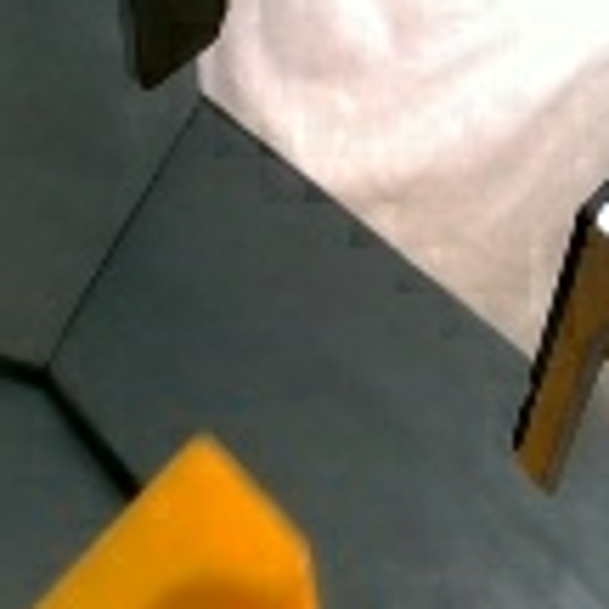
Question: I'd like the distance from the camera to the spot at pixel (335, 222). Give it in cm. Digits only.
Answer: 55.0

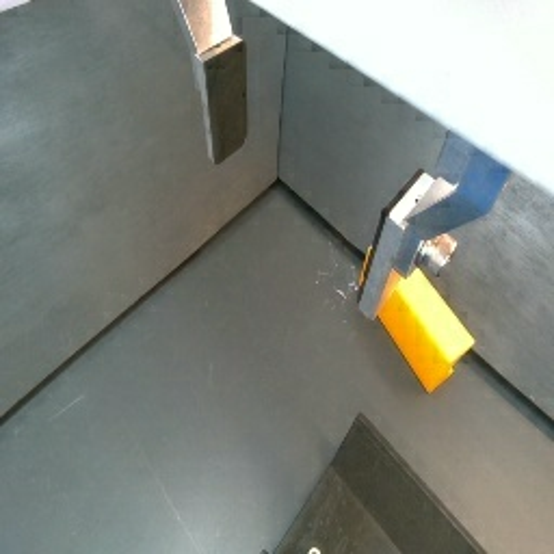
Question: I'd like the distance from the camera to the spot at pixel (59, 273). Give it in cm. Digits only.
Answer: 29.5

